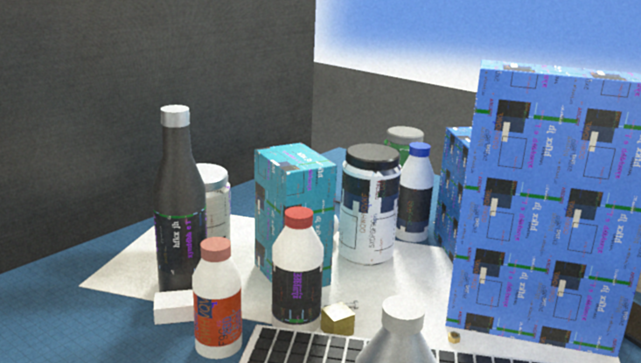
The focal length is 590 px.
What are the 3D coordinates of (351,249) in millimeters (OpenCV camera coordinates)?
(43, 92, 803)

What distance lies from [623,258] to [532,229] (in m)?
0.094

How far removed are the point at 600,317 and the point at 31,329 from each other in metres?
0.619

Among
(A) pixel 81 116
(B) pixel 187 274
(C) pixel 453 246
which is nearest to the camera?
(B) pixel 187 274

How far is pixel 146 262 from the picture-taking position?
31.37 inches

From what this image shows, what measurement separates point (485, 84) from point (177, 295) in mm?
413

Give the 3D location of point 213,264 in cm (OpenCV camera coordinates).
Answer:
(-10.6, 8.3, 59.1)

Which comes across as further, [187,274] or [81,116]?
[81,116]

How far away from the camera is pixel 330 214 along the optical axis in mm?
720

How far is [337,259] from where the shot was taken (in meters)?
0.824

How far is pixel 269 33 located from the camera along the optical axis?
3.780ft

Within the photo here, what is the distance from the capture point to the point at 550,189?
1.961 feet

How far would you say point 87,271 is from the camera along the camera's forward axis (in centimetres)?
77.3

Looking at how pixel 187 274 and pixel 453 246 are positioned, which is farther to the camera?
pixel 453 246

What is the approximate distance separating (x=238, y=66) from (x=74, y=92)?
1.074 ft

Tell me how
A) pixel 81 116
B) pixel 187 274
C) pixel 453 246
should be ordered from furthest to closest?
1. pixel 81 116
2. pixel 453 246
3. pixel 187 274

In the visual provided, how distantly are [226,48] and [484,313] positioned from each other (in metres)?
0.667

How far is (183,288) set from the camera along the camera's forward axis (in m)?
0.703

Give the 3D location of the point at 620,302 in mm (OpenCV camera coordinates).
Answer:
(317, 127, 619)

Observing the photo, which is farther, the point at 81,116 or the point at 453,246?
the point at 81,116

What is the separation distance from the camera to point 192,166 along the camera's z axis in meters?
0.670

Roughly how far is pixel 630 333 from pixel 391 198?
0.320 meters

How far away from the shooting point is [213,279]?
59.0 centimetres
